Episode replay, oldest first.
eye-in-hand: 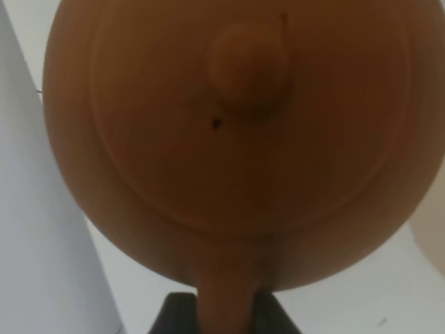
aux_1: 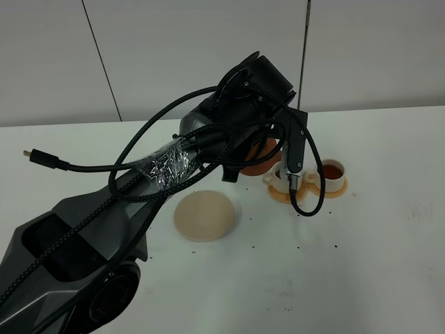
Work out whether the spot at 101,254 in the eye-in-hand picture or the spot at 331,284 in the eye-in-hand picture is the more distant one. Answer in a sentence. The spot at 101,254 in the eye-in-hand picture lies farther out.
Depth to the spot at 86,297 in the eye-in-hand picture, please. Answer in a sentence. The camera is 35.2 cm from the spot at 86,297 in the eye-in-hand picture.
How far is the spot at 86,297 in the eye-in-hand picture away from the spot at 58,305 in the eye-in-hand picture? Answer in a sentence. It comes to 1.7 cm.
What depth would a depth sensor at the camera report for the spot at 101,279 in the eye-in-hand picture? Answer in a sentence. The spot at 101,279 in the eye-in-hand picture sits about 35.5 cm away.
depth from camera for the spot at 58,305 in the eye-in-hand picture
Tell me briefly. Estimated at 34.7 cm.
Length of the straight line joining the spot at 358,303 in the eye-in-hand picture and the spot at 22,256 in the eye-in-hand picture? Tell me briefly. Roughly 19.1 cm.
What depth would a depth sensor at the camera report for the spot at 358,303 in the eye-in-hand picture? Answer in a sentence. It's about 26.8 cm away.
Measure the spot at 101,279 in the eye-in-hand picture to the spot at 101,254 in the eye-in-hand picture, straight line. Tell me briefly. About 2.9 cm, straight-line.
